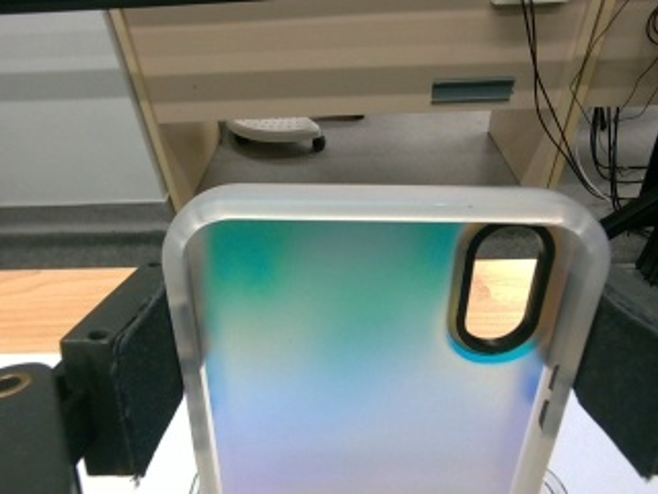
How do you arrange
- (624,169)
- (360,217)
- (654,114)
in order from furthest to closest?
(654,114) > (624,169) > (360,217)

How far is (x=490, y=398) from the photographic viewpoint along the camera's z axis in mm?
85

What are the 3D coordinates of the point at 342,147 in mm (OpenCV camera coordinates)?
(55, -406, 1817)

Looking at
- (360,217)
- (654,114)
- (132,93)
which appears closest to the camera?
(360,217)

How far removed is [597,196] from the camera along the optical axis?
4.593 feet

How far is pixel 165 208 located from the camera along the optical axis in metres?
1.447

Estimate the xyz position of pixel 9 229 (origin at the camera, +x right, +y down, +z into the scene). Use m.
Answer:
(-1.069, -0.059, 1.490)

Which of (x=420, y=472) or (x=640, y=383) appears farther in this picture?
(x=420, y=472)

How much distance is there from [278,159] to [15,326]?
4.957 ft

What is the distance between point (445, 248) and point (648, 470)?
4.7cm

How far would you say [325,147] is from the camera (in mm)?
1823

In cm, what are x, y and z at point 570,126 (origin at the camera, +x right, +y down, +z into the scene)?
(67.8, -33.8, 124.1)

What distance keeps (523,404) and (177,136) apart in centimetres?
151.5

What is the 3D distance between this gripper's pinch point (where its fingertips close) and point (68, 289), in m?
0.298

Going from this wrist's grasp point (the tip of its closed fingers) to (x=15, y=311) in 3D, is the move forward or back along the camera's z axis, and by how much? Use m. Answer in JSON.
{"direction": "forward", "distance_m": 0.202}

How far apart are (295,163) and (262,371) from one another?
168.4 cm

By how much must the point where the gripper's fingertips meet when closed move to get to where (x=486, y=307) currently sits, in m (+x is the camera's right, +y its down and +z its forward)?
(0.093, 0.033, 0.177)

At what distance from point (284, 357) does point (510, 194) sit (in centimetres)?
4.7

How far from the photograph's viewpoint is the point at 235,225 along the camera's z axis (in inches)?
2.68

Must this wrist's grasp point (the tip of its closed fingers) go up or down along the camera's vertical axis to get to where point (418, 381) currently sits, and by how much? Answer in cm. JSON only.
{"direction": "down", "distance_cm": 1.9}

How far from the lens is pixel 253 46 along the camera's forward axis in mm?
1145

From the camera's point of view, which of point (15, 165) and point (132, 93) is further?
point (15, 165)

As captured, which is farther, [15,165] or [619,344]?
[15,165]

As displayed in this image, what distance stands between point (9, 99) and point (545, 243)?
1.518 meters

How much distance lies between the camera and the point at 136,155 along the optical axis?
4.348 ft

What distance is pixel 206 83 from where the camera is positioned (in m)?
1.213

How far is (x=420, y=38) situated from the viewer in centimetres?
111.7
